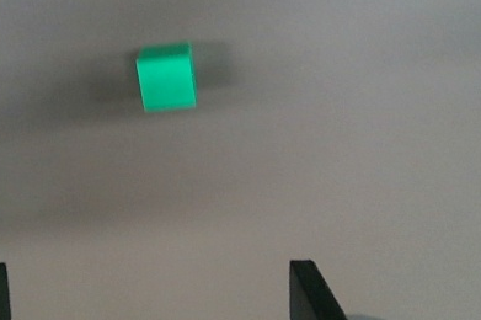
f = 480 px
The green cube located at [166, 69] is located 17.5 centimeters from the end effector's fingertips.
